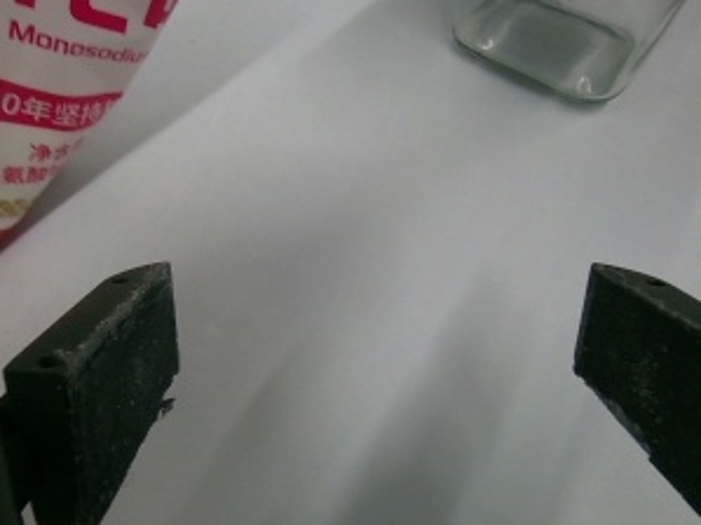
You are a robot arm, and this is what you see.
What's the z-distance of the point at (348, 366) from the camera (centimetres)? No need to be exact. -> 14 cm
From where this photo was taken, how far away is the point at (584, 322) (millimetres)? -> 97 mm
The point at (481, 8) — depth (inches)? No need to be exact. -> 9 in
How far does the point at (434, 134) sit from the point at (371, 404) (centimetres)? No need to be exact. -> 10 cm
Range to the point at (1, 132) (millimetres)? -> 113 mm
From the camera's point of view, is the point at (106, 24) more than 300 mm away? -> No
